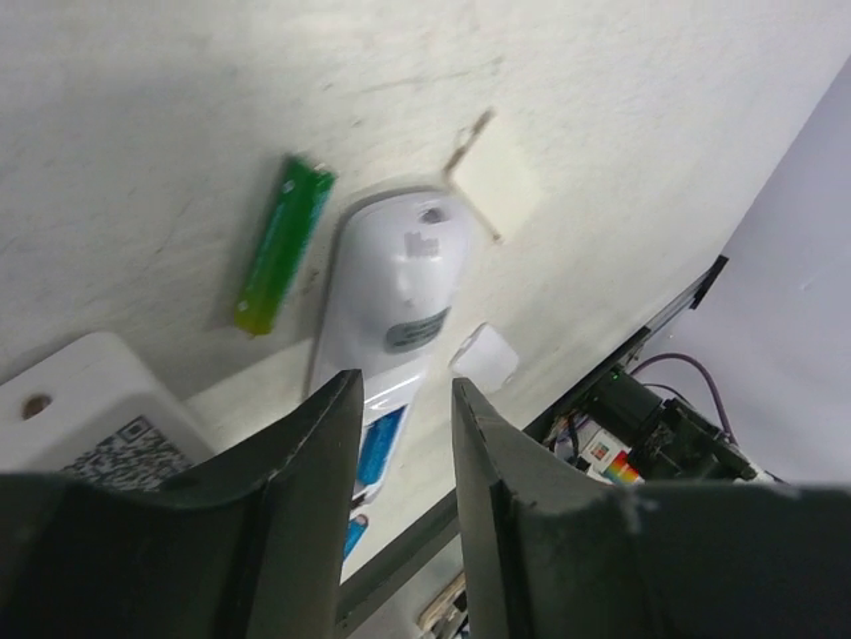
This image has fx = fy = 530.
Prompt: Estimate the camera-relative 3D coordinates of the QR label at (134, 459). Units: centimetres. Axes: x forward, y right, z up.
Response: [10.4, -5.8, -2.7]

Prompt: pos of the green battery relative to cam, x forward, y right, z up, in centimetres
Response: [11.1, -2.5, 2.9]

